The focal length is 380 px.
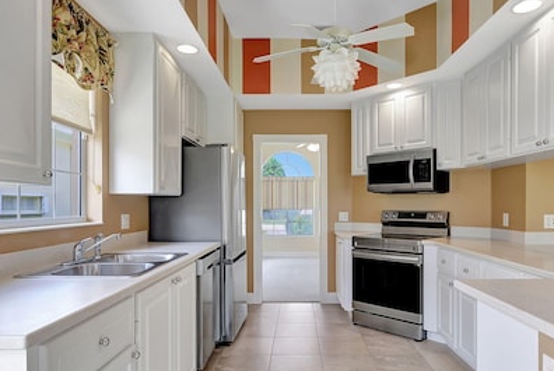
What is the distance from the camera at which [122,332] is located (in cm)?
147

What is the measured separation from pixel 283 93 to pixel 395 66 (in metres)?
1.38

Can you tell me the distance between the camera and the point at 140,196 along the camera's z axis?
123 inches

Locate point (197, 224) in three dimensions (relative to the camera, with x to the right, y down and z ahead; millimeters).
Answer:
(-646, 334, 3197)

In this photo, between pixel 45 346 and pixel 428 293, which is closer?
pixel 45 346

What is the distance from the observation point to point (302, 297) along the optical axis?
4.87 meters

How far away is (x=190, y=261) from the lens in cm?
242

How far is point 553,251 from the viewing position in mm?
2387

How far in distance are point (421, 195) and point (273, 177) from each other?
17.6 feet

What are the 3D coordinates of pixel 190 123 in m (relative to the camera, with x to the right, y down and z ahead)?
(-0.76, -0.54, 3.49)

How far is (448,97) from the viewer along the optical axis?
3.43 meters

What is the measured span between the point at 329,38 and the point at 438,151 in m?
1.59

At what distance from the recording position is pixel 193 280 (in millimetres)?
2498

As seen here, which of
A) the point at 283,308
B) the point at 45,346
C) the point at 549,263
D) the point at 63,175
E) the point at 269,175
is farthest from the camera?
the point at 269,175

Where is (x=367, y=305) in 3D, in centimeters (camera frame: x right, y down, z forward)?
(90, 119, 362)

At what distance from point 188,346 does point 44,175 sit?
1.34 meters

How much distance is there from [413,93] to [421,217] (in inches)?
49.4

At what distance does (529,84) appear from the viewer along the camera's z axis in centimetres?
232

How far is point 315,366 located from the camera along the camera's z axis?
2.77m

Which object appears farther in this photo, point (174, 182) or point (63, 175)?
point (174, 182)

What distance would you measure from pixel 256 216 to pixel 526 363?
11.9 feet

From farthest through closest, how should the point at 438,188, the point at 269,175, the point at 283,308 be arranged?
the point at 269,175
the point at 283,308
the point at 438,188

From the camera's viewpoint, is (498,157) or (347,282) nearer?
(498,157)
